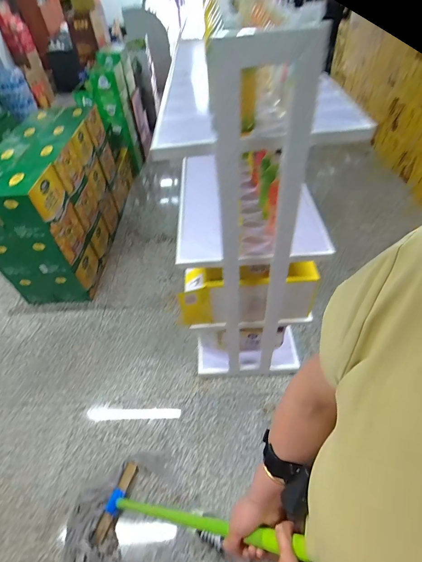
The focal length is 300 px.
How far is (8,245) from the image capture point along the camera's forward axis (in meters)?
1.569

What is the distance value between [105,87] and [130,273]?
1546 millimetres

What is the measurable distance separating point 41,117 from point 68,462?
1.977 m

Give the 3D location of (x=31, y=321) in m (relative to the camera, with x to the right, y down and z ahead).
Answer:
(-1.117, 0.254, 1.871)

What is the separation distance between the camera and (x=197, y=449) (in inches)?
51.69

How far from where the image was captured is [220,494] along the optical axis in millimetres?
1185

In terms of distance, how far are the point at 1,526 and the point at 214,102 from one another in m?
1.643

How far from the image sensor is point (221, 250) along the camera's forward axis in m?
0.922

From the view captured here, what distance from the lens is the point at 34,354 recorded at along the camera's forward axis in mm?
1682

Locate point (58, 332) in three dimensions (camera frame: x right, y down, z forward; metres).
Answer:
(-0.889, 0.299, 1.753)

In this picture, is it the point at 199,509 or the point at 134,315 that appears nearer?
the point at 199,509

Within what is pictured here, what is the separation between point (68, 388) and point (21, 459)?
1.112ft

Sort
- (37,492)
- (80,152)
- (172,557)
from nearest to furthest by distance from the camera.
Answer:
(172,557), (37,492), (80,152)

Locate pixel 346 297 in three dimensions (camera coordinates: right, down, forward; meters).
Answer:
(0.138, 0.017, 0.307)

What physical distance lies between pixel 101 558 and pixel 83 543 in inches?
3.28

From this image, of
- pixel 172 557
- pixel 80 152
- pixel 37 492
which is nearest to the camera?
pixel 172 557

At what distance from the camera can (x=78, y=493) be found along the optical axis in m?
1.177

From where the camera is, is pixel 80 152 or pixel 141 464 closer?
pixel 141 464

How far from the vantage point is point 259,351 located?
59.26 inches

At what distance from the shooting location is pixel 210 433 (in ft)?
4.438

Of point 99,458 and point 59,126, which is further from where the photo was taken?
point 59,126

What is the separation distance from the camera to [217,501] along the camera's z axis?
3.839 ft

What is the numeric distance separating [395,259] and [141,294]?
5.775 feet
